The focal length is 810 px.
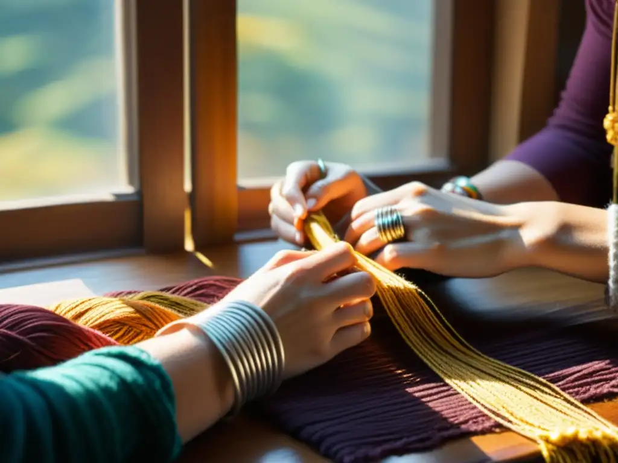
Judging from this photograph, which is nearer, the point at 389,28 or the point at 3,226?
the point at 3,226

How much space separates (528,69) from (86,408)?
3.63 ft

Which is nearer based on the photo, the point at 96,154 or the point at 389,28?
the point at 96,154

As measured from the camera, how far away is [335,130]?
1380 mm

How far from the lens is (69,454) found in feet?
1.69

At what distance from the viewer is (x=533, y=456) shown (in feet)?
2.05

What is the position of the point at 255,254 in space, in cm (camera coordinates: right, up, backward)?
(-8, -3, -117)

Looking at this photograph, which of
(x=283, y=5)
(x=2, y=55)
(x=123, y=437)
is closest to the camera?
(x=123, y=437)

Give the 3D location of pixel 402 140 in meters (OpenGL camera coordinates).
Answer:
(0.17, 0.16, -1.46)

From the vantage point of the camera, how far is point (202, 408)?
62cm

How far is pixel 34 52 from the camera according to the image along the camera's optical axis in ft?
3.55

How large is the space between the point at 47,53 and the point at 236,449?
688 millimetres

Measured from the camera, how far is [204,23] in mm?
1165

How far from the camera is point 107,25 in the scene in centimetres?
115

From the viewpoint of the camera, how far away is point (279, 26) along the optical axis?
1.28 meters

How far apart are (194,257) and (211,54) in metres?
0.30

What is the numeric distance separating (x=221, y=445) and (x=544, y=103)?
3.38ft

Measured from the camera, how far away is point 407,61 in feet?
4.72

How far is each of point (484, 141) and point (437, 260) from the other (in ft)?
2.18

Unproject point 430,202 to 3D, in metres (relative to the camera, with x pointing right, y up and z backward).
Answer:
(0.14, 0.03, -0.93)

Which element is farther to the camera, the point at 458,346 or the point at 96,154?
the point at 96,154

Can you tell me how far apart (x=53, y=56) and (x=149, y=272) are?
1.06 ft

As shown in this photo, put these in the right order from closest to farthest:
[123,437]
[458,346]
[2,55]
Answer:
[123,437]
[458,346]
[2,55]
